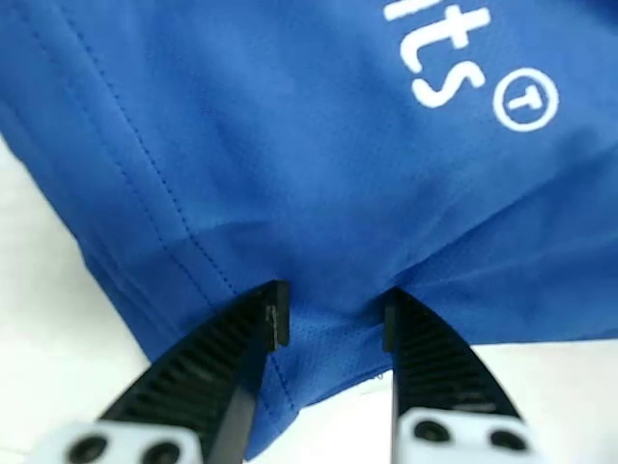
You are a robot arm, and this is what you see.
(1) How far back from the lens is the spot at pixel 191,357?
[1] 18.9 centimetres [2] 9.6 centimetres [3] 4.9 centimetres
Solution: [2]
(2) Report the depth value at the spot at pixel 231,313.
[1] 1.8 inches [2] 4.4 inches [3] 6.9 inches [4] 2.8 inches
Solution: [2]
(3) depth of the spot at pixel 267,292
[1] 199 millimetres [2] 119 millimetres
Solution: [2]
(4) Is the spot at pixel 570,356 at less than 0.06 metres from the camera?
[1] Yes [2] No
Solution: [2]
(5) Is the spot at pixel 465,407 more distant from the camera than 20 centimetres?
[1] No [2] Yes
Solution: [1]
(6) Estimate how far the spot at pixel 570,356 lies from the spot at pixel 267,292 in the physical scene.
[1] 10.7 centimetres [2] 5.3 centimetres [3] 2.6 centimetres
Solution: [1]
